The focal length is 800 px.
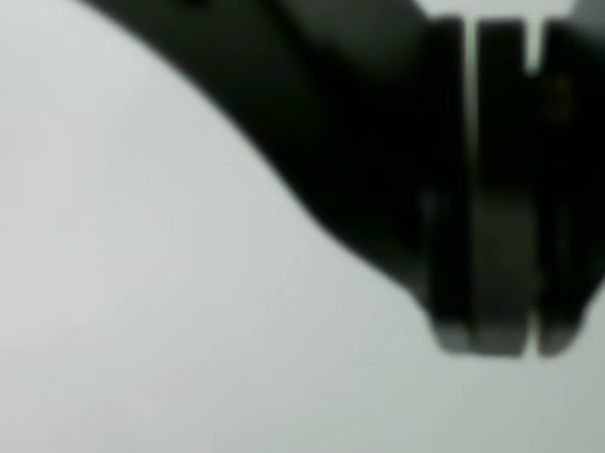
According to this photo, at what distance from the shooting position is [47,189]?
0.21 metres

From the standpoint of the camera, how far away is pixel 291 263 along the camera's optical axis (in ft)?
0.64

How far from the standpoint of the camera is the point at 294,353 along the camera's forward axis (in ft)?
0.65

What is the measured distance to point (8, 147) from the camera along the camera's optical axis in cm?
21.2

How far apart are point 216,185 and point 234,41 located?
0.440 feet

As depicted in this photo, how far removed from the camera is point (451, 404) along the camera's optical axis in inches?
7.38

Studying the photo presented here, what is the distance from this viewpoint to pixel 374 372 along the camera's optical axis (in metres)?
0.19

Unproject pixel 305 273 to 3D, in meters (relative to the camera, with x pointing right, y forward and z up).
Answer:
(0.000, 0.194, -0.011)

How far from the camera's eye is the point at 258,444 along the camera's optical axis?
20.4 centimetres

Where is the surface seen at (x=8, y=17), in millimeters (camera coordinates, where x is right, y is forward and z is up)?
(-66, 207, 48)

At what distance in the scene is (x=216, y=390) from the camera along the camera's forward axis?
8.09 inches

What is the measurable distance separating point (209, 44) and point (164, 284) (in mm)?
145

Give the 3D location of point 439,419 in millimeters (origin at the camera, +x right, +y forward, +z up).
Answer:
(31, 189, -46)

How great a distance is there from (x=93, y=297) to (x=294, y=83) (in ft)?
0.51

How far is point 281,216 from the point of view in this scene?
0.634ft
